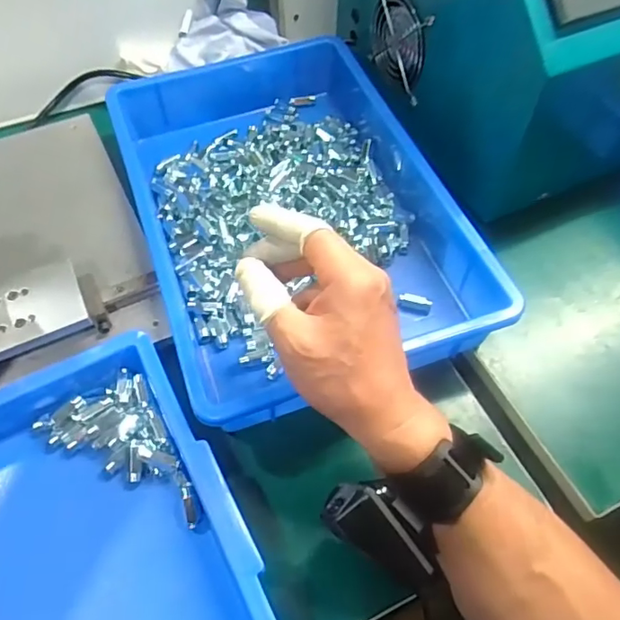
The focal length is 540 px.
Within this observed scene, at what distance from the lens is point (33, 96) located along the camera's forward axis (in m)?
0.602

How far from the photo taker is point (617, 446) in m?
0.403

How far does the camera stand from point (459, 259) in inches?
17.44

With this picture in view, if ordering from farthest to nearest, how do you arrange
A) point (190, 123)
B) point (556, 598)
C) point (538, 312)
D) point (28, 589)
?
point (190, 123) → point (538, 312) → point (28, 589) → point (556, 598)

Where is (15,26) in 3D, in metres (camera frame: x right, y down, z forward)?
(-0.303, -0.292, 0.560)

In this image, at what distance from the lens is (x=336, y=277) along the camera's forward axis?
304mm

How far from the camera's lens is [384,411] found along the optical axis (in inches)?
11.94

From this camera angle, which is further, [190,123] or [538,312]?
[190,123]

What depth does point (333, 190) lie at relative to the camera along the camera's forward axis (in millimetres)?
486

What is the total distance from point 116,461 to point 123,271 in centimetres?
15.5

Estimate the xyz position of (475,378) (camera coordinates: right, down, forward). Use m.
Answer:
(0.131, 0.054, 0.429)

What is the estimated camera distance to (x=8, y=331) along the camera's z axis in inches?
14.88

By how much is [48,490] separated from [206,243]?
0.217 metres

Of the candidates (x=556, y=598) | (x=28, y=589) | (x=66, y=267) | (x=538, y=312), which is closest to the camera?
(x=556, y=598)

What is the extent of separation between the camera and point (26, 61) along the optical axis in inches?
22.91

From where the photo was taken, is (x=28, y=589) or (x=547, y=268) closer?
(x=28, y=589)

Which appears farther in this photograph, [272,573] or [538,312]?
[538,312]

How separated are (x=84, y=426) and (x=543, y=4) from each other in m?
0.434

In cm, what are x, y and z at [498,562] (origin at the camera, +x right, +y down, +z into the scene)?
(10.6, 14.2, 30.6)

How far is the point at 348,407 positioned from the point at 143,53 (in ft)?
1.498

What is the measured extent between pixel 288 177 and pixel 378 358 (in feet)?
0.780

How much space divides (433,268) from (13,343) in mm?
337

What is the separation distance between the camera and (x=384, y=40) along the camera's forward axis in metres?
0.523
